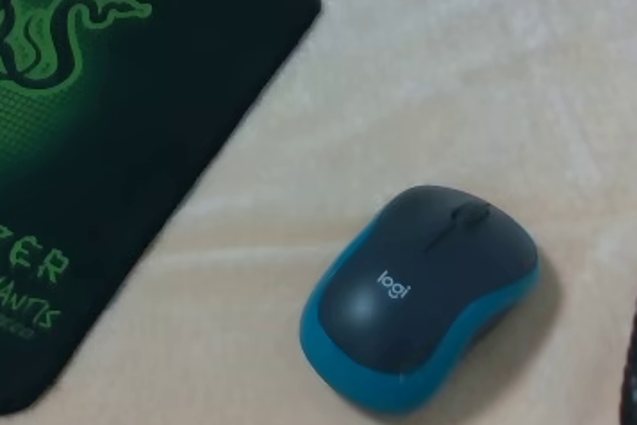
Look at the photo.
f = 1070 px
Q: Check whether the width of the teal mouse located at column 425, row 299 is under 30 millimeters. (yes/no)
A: no
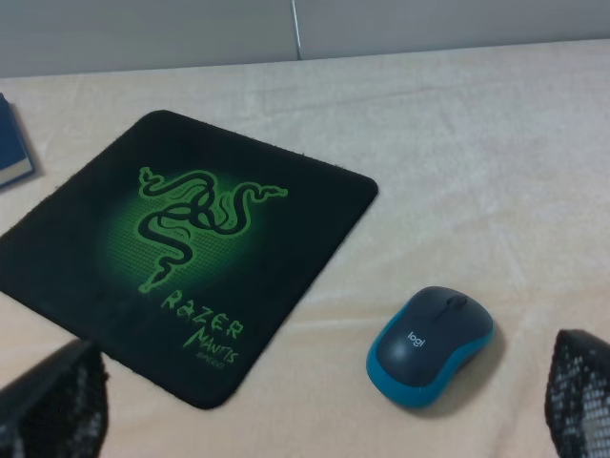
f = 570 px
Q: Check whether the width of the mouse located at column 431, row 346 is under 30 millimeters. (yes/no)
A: no
